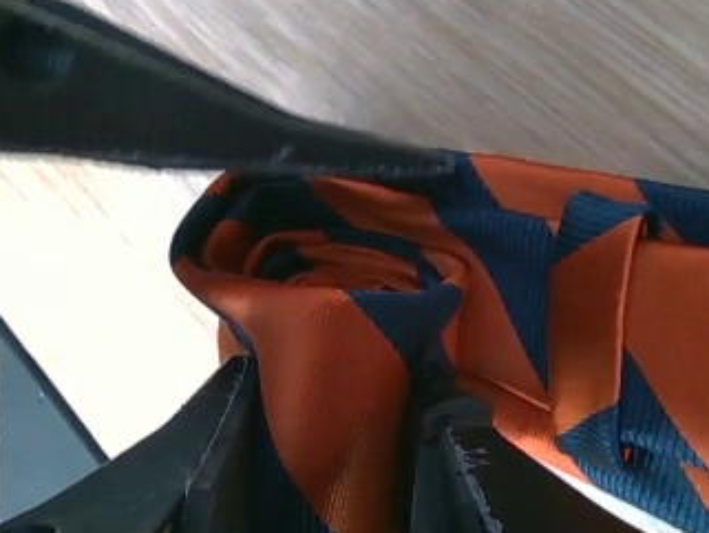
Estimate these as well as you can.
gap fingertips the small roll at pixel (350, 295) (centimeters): 4
